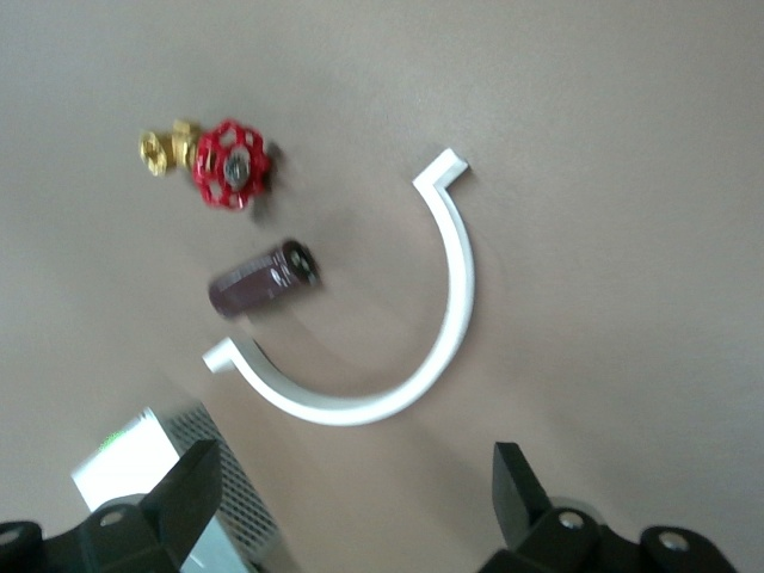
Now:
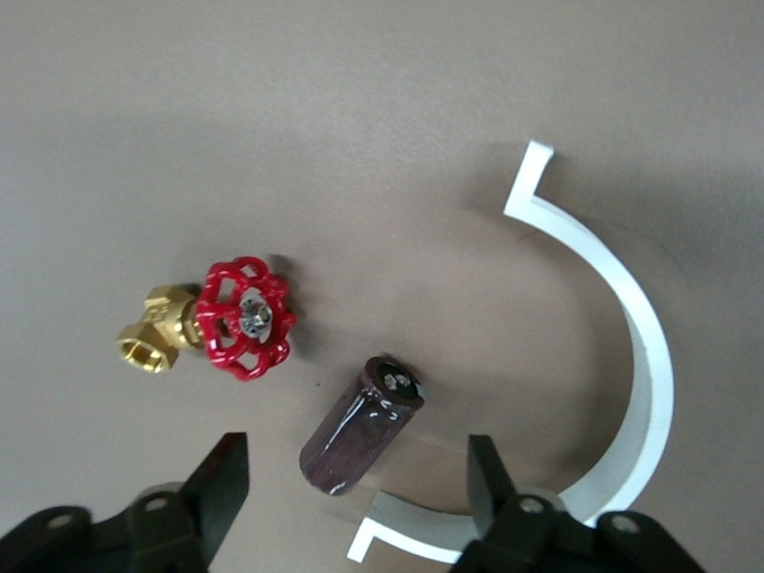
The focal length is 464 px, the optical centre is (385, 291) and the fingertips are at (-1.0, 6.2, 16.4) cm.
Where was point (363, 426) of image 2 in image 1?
[261, 278]
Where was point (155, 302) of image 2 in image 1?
[180, 126]
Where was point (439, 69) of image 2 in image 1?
[434, 81]
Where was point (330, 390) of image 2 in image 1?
[256, 251]
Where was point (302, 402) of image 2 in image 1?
[235, 248]
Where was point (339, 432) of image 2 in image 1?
[245, 272]
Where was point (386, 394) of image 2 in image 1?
[289, 267]
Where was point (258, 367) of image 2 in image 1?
[220, 199]
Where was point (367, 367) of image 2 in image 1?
[285, 243]
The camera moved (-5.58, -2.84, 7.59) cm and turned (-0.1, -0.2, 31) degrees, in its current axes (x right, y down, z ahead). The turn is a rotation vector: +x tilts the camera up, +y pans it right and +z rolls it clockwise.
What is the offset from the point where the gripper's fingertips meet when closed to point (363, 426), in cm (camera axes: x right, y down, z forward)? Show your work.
Same point in image 1: (261, 278)
Lens distortion: small
Corrected for the turn = (261, 278) rotated by (0.1, 0.2, -31) degrees = (273, 342)
Shift in x = 273 - 363 = -90 px
Pixels from centre = 273 - 385 = -112 px
Depth = (focal length * move right - pixels from centre * move ahead) / shift = (464 * (-5.58) - (-112) * 7.59) / (-90) = (-2589.12 - (-850.08)) / (-90) = -1739.04 / (-90) = 19.3 cm
Right of the camera = (x - centre x) * depth / focal length = (363 - 385) * 19.3 / 464 = -0.9 cm
Down from the camera = (y - centre y) * depth / focal length = (426 - 291) * 19.3 / 464 = 5.6 cm
From the fingertips = (right, down, depth) - fingertips = (-0.9, 5.6, 19.3) - (-1.0, 6.2, 16.4) = (0.1, -0.6, 2.9) cm
If I closed now, would that point be between the fingertips? no
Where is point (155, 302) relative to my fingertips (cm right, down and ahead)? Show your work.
Same point in image 1: (180, 126)
Lens distortion: small
Corrected for the turn = (180, 126) rotated by (0.1, 0.2, -31) degrees = (126, 254)
Shift in y = 254 - 302 = -48 px
Pixels from centre = 254 - 291 = -37 px
Depth = (focal length * move down - pixels from centre * move ahead) / shift = (464 * (-2.84) - (-37) * 7.59) / (-48) = (-1317.76 - (-280.83)) / (-48) = -1036.93 / (-48) = 21.6 cm
Right of the camera = (x - centre x) * depth / focal length = (155 - 385) * 21.6 / 464 = -10.7 cm
Down from the camera = (y - centre y) * depth / focal length = (302 - 291) * 21.6 / 464 = 0.5 cm
From the fingertips = (right, down, depth) - fingertips = (-10.7, 0.5, 21.6) - (-1.0, 6.2, 16.4) = (-9.7, -5.7, 5.2) cm
If I closed now, would that point be between the fingertips? no
